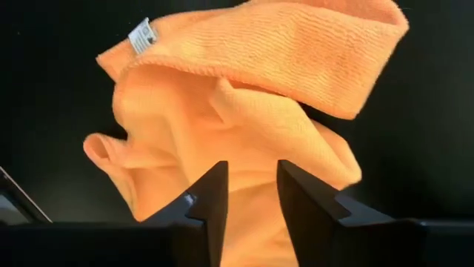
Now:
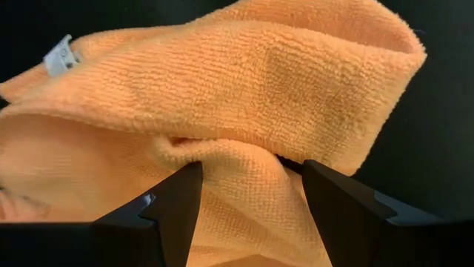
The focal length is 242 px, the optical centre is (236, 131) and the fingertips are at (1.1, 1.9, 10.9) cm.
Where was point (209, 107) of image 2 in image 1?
[257, 60]
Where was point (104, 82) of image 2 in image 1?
[187, 43]
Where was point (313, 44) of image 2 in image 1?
[327, 18]
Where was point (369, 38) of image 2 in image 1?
[367, 14]
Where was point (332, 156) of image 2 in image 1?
[341, 102]
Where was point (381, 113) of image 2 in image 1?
[375, 68]
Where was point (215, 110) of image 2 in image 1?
[261, 64]
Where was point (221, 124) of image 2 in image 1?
[264, 75]
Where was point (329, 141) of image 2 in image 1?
[338, 90]
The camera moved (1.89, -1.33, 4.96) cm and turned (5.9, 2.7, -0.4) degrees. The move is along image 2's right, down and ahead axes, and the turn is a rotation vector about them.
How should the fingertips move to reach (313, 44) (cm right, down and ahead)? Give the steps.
Match in image 1: (327, 18)
Lens distortion: small
Without the rotation = (327, 18) rotated by (-5.9, -2.7, 0.4) degrees = (311, 49)
Parallax in y = 49 - 44 = 5 px, too small to triangulate
Estimated depth ≈ 9.3 cm
Right of the camera = (x - centre x) × depth / focal length = (313 - 236) × 9.3 / 242 = 3.0 cm
Down from the camera = (y - centre y) × depth / focal length = (44 - 131) × 9.3 / 242 = -3.3 cm
Offset = (right, down, depth) - fingertips = (3.0, -3.3, 9.3) - (1.1, 1.9, 10.9) = (1.9, -5.2, -1.6) cm
If I closed now, would that point be between the fingertips? no
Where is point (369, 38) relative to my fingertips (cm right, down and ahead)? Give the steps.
Match in image 1: (367, 14)
Lens distortion: small, but the parallax is too slight for a reliable depth
Estimated depth ≈ 10.4 cm
Right of the camera = (x - centre x) × depth / focal length = (369 - 236) × 10.4 / 242 = 5.7 cm
Down from the camera = (y - centre y) × depth / focal length = (38 - 131) × 10.4 / 242 = -4.0 cm
Offset = (right, down, depth) - fingertips = (5.7, -4.0, 10.4) - (1.1, 1.9, 10.9) = (4.6, -5.9, -0.5) cm
If I closed now, would that point be between the fingertips? no
